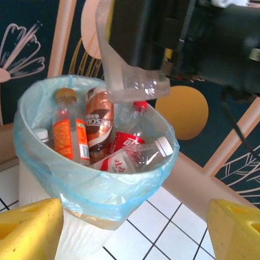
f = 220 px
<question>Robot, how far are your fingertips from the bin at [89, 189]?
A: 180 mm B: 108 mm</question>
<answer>A</answer>
